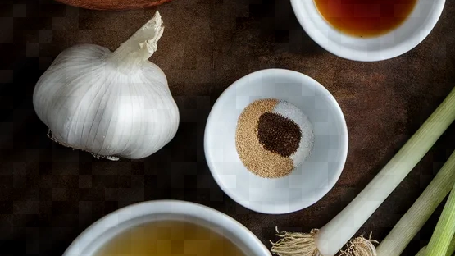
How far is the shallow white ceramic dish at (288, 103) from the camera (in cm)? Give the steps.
Endpoints: (275, 68), (275, 215)
Physical size ≈ 6.5 cm
Size in pixels = 215 - 68 = 147 px
Focal length ≈ 1560 px
Distance = focal length · physical size / size in pixels = 1560 · 6.5 / 147 = 69.0 cm
